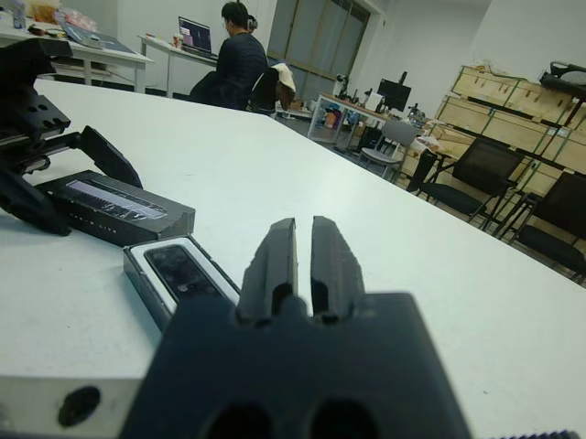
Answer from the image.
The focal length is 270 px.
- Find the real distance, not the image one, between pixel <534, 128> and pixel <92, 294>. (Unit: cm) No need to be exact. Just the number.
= 263
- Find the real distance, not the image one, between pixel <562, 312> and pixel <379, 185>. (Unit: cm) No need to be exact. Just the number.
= 36
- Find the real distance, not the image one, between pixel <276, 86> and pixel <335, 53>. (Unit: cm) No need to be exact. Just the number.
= 287
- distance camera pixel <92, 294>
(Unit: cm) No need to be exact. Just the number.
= 17
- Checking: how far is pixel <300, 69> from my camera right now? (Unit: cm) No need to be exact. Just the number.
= 403
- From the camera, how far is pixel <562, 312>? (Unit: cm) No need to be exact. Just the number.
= 34
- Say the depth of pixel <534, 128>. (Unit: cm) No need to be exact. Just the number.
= 192
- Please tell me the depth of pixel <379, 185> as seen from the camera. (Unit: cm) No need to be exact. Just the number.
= 58
